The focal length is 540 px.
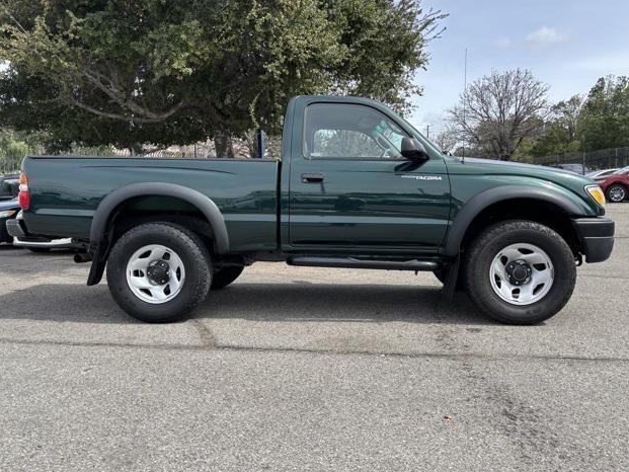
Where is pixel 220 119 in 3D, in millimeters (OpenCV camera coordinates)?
(-2176, -2702, 12557)

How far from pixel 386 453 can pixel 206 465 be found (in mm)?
881

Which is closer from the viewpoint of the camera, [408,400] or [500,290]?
[408,400]

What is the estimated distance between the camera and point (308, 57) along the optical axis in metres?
9.20

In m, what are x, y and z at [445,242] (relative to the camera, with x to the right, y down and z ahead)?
(1.19, 0.06, 4.97)

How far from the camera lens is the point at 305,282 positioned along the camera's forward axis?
24.2 ft

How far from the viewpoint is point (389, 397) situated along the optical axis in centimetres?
338

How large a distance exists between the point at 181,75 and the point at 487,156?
52.0 m

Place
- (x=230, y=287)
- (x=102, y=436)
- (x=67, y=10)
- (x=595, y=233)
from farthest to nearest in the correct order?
1. (x=67, y=10)
2. (x=230, y=287)
3. (x=595, y=233)
4. (x=102, y=436)

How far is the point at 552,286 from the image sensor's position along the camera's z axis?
4951mm

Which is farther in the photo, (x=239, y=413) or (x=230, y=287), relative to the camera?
(x=230, y=287)

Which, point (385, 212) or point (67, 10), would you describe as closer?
point (385, 212)

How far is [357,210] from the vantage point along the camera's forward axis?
4948 mm

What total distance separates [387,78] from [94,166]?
9.14 meters

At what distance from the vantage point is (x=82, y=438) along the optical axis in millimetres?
2850

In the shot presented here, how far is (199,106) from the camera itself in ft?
39.8

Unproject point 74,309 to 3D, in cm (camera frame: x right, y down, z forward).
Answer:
(-254, 78, 574)

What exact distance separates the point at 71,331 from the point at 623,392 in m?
4.37

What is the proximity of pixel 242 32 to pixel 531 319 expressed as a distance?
6.49 m

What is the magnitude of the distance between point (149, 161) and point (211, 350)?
191cm

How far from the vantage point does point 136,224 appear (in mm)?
5410

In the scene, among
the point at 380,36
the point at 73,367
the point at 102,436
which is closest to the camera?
the point at 102,436

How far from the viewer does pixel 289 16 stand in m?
8.91
